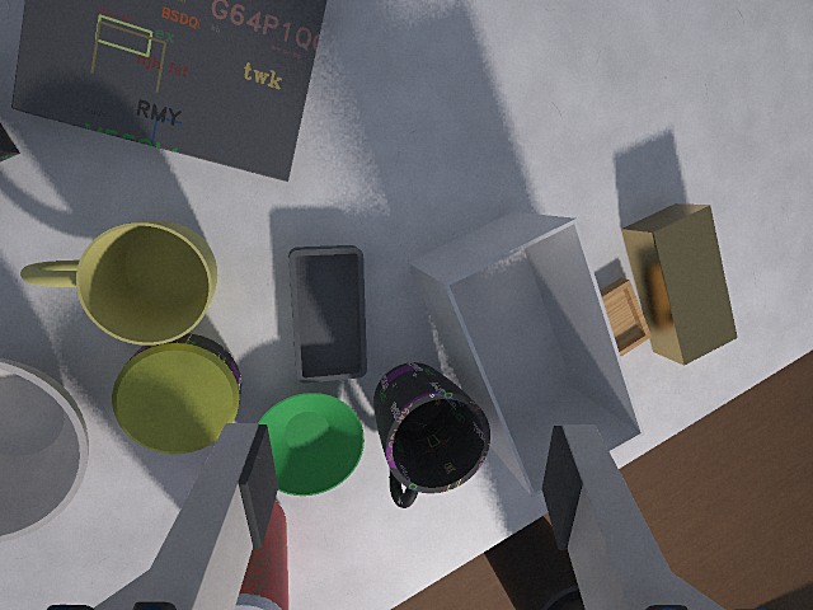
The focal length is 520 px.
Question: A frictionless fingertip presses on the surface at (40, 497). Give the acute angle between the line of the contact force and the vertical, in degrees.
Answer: 65°.

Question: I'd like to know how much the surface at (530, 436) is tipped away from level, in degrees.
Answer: 90°.

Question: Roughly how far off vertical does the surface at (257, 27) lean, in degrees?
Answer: 90°.

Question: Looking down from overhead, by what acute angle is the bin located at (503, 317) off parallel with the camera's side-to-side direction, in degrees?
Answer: 66°.

